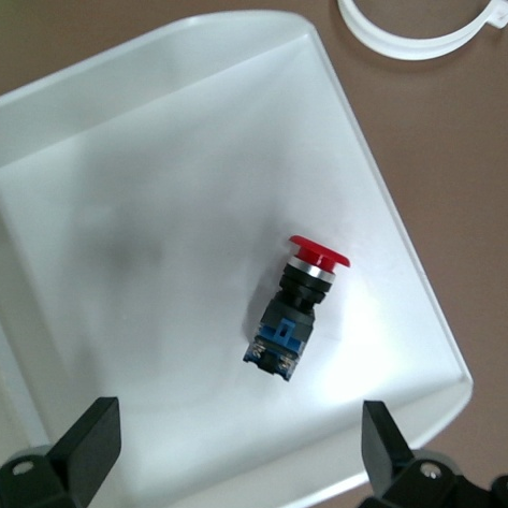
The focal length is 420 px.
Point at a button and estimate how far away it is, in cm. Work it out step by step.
Location: (296, 309)
Opposite edges: (264, 371), (322, 246)
Span in pixels = √((322 − 264)² + (371 − 246)²) = 138 px
True span ≈ 7.6 cm
Distance = focal length × true span / span in pixels = 420 × 7.6 / 138 = 23.1 cm
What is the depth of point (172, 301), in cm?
26.7
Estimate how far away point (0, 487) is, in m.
0.099
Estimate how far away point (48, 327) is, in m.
0.267
